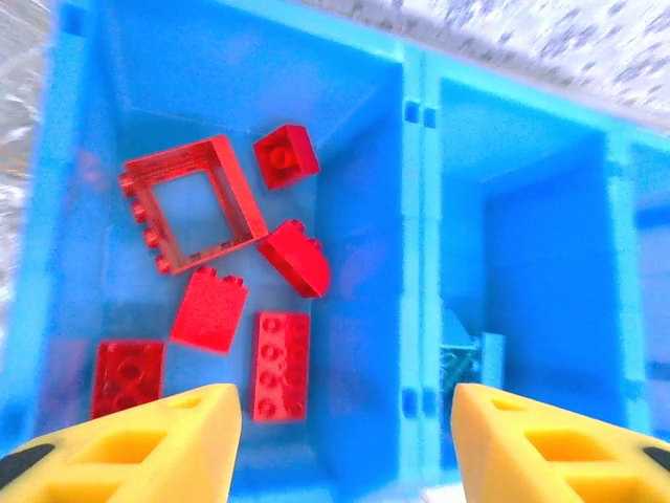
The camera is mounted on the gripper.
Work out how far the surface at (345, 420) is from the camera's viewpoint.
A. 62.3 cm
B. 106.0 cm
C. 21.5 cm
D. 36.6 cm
C
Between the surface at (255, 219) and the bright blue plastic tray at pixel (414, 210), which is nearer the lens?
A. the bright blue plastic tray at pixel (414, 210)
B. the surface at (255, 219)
A
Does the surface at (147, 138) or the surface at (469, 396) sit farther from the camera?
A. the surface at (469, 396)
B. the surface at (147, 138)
B
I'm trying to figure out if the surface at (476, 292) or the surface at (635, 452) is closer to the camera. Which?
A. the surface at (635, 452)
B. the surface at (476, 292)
A
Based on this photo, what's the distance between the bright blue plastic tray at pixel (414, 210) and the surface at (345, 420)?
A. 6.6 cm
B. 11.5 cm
B
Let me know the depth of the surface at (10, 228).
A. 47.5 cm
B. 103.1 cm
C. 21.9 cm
C
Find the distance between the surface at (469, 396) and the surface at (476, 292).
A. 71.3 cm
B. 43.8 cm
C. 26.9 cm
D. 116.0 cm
C
